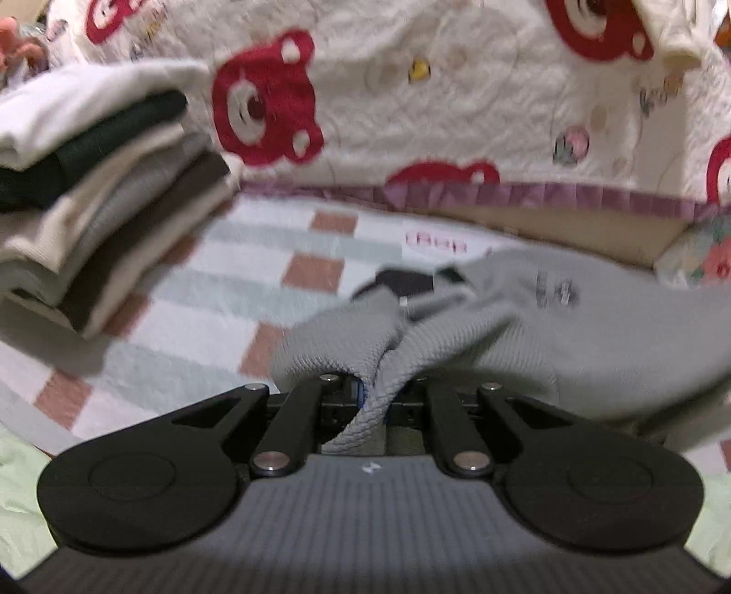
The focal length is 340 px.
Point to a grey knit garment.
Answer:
(571, 329)

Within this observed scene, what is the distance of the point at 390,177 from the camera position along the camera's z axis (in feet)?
1.852

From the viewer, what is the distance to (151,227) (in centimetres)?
35.2

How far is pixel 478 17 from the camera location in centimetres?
39.1

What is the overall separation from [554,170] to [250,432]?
60.3cm

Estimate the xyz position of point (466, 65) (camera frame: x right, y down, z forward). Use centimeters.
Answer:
(15.3, -33.9, 44.0)

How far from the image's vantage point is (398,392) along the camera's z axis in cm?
10.1

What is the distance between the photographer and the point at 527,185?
534mm

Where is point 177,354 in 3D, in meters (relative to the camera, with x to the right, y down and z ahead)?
(-0.187, 0.069, 0.298)

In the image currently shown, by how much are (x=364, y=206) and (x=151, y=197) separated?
0.358 metres

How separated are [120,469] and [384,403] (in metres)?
0.073

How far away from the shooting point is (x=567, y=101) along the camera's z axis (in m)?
0.438

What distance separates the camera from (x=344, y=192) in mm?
590

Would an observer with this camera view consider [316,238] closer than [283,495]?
No

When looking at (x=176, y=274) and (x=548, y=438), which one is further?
(x=176, y=274)

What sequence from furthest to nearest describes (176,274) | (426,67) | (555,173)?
1. (555,173)
2. (426,67)
3. (176,274)

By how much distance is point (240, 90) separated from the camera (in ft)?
1.646

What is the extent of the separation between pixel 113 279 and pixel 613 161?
763 mm
